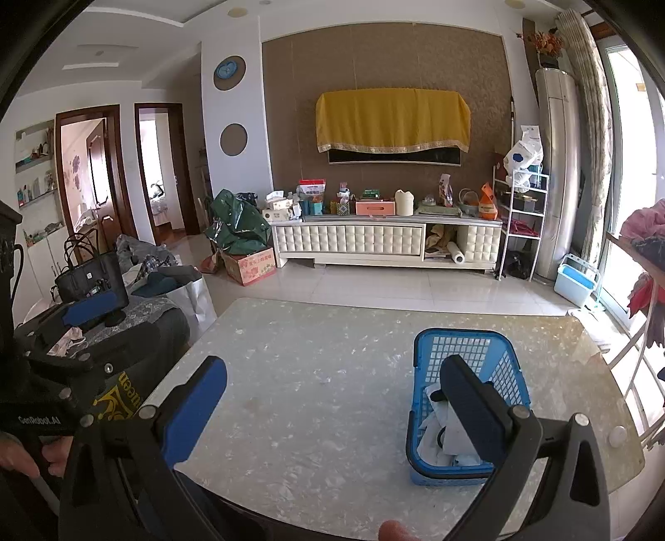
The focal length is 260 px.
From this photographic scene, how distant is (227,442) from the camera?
0.36 metres

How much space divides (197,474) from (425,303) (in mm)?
1420

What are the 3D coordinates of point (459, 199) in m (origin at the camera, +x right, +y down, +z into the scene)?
(0.942, -0.634, 1.679)

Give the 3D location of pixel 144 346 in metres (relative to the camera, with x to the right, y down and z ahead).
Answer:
(-0.101, 0.034, 0.105)

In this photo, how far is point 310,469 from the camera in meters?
0.33

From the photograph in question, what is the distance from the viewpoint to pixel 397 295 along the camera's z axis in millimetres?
1551

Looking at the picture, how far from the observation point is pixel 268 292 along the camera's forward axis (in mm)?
1651

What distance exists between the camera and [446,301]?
4.808ft

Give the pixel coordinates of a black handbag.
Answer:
(92, 271)

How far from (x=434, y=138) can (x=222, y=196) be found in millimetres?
1634

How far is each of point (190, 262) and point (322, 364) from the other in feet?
7.39

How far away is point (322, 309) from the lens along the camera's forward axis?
734 mm

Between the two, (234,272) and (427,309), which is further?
(234,272)

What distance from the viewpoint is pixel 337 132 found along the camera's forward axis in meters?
1.68

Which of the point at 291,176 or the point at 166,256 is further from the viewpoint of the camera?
the point at 291,176

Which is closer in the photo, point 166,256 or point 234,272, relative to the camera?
point 166,256

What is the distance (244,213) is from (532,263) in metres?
2.27

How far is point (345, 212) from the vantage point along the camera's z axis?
1707 millimetres
